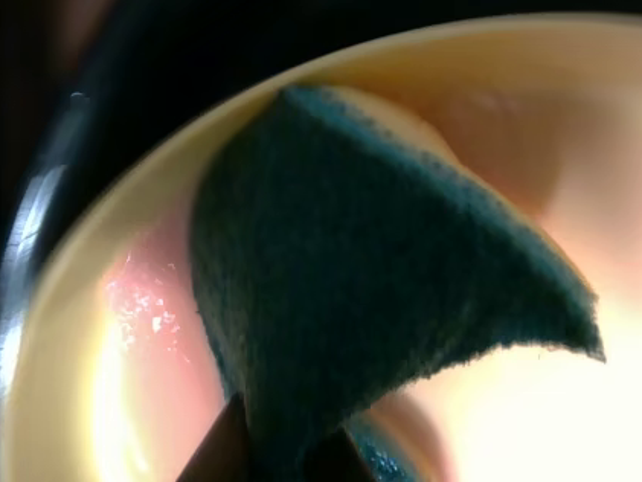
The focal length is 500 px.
Identify the one closer to the camera: pixel <569, 220> or pixel <292, 246>. Answer in a sentence. Answer: That would be pixel <292, 246>.
What's the camera's distance to pixel <16, 328>? Tell me briefly. Answer: Estimated at 3.6 inches.
Which is the closer of the two, pixel <592, 20> or pixel <597, 374>? Tell me briefly. Answer: Should be pixel <592, 20>.
What's the depth to pixel <473, 83>? Answer in a sentence. Answer: The camera is 3.4 inches from pixel <473, 83>.
pixel <324, 12> further than 1.6 inches from cam
(yes/no) Answer: yes
